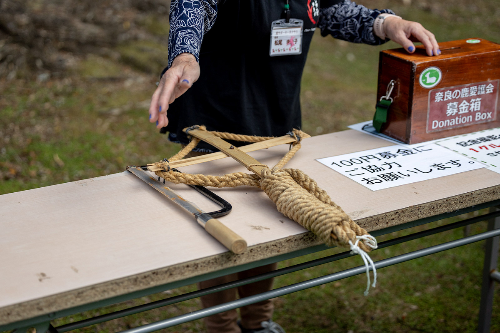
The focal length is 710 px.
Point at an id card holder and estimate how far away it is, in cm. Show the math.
Location: (286, 37)
Edges: (275, 55), (295, 18)
Span in pixels = √((295 − 275)² + (55 − 18)²) = 42 px
Physical span ≈ 10.5 cm
Depth = focal length × physical span ÷ span in pixels = 710 × 10.5 ÷ 42 = 177.5 cm
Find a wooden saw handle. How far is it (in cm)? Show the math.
Location: (225, 236)
Edges: (206, 221), (244, 250)
Span in pixels = √((244 − 206)² + (250 − 221)²) = 48 px
Physical span ≈ 8.6 cm
Depth = focal length × physical span ÷ span in pixels = 710 × 8.6 ÷ 48 = 127.2 cm
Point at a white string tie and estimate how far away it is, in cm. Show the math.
Location: (365, 257)
Edges: (362, 235), (367, 295)
Span in pixels = √((367 − 362)² + (295 − 235)²) = 60 px
Physical span ≈ 11.1 cm
Depth = focal length × physical span ÷ span in pixels = 710 × 11.1 ÷ 60 = 131.3 cm
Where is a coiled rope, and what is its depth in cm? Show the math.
Location: (281, 193)
Edges: (181, 150), (373, 239)
Span in pixels = √((373 − 181)² + (239 − 150)²) = 212 px
Physical span ≈ 41.8 cm
Depth = focal length × physical span ÷ span in pixels = 710 × 41.8 ÷ 212 = 140.0 cm
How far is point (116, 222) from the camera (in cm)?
137.3
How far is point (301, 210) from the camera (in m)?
1.337
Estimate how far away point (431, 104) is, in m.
1.739
